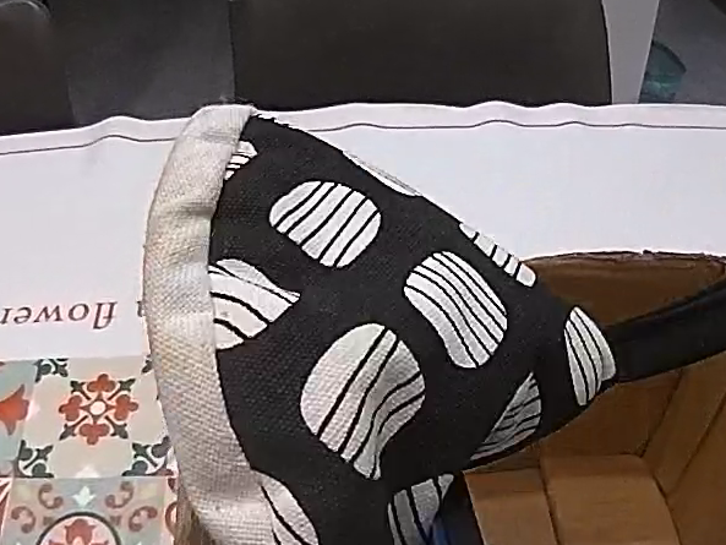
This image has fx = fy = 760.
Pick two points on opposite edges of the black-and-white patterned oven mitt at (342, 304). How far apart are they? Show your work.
True size ≈ 7.1 cm
Endpoints: (182, 133), (488, 461)
Size in pixels = √((488 - 182)² + (461 - 133)²) = 449 px
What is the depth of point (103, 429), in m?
0.43
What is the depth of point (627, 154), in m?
0.65
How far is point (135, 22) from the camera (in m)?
2.59
